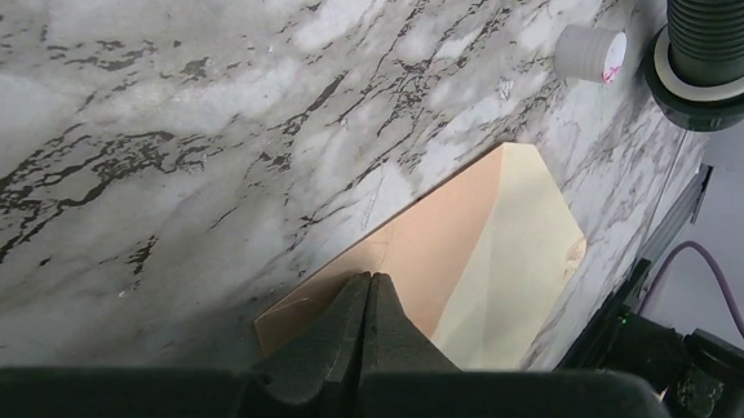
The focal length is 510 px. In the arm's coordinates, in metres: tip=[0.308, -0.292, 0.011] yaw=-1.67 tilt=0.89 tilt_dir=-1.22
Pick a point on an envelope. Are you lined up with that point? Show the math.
Envelope: pixel (479, 258)
Going straight down, the gripper lands at: (357, 278)
Gap right in the image ≈ 0.072 m
Gap up in the image ≈ -0.030 m, ignoring height (the point only appears above the landing spot because of the viewpoint)
Image right, in the arm's axes = (cos(yaw), sin(yaw)) = (cos(-1.67), sin(-1.67)) = (-0.099, -0.995)
Image up, in the arm's axes = (-sin(yaw), cos(yaw)) = (0.995, -0.099)
Move = gap right × image right + gap up × image up = 0.072 × (-0.099, -0.995) + (-0.030) × (0.995, -0.099) = (-0.037, -0.069) m
Goal = tip + move = (0.308, -0.292) + (-0.037, -0.069) = (0.271, -0.361) m
Length of the move = √((-0.037)² + (-0.069)²) = 0.078 m
Lined up (within 0.02 m)? 0.078 ≥ 0.02, so no
